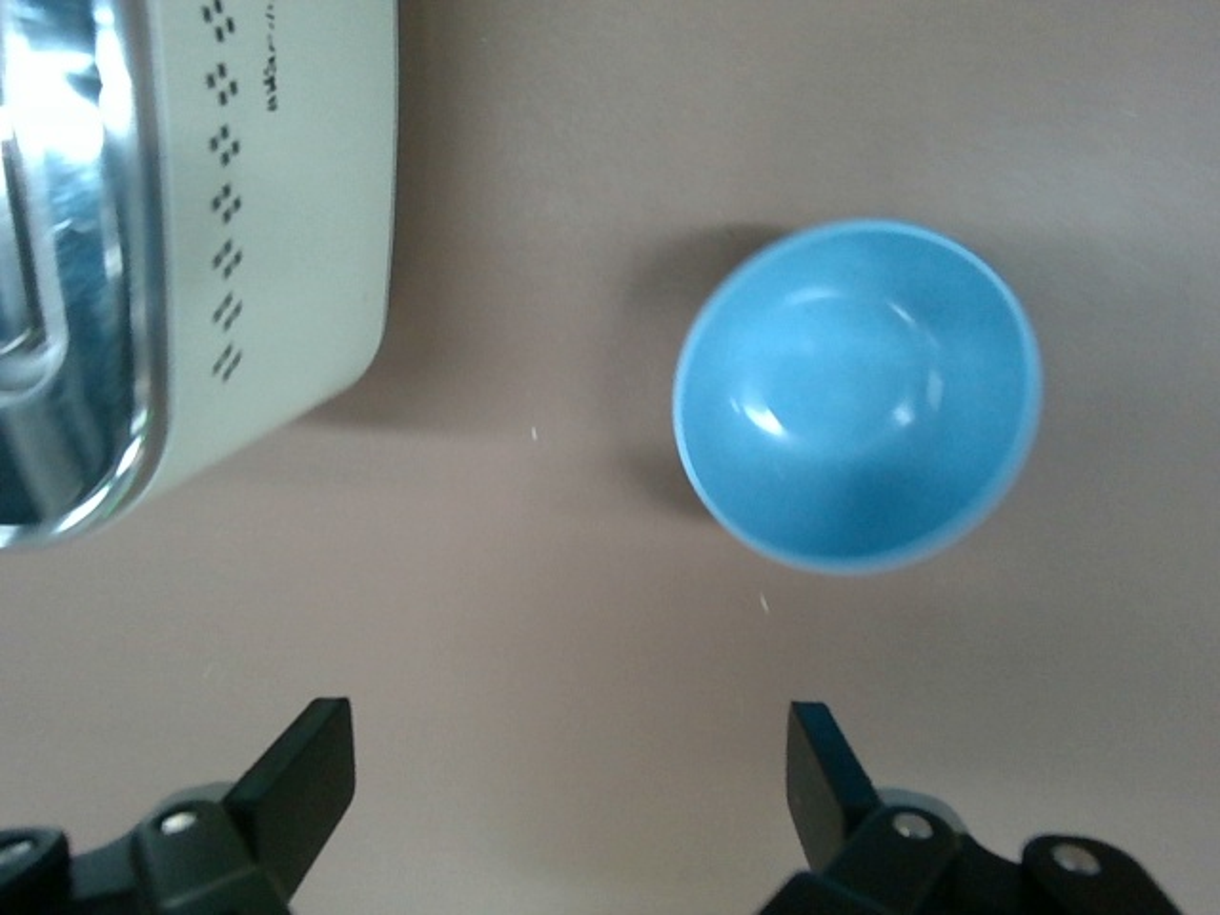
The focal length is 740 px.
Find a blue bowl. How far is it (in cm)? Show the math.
Position in the image: (858, 386)
Endpoints: (673, 397), (1039, 397)
Span in the image = 1039 - 673 = 366 px
True span ≈ 13.8 cm
Distance = focal length * true span / span in the image = 740 * 13.8 / 366 = 27.9 cm
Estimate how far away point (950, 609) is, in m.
0.359
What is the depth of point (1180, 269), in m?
0.306
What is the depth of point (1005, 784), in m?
0.388
